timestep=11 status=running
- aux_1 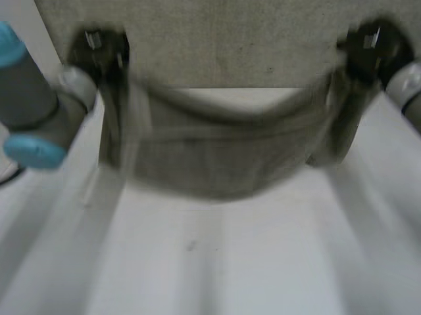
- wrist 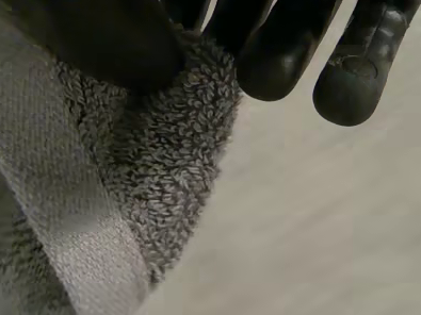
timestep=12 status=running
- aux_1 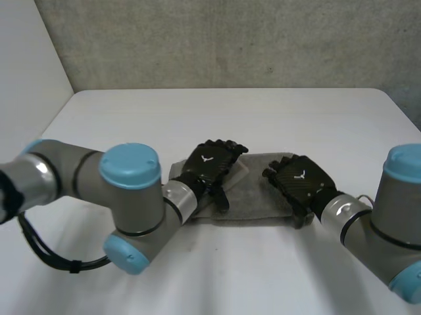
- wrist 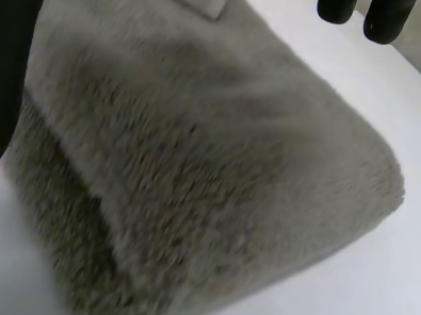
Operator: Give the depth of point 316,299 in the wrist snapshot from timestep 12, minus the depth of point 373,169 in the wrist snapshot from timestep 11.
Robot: -26.8 cm
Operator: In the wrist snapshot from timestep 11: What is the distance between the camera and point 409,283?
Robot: 51.4 cm
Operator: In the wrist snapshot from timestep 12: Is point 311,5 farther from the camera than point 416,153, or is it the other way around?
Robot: Point 311,5
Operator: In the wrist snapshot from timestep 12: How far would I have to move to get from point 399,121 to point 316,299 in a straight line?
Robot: 29.6 cm
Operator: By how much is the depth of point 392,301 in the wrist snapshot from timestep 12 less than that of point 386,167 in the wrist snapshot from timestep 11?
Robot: 23.6 cm
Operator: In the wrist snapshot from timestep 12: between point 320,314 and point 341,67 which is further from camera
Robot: Point 341,67
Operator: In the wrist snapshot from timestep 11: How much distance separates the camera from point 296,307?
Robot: 54.1 cm
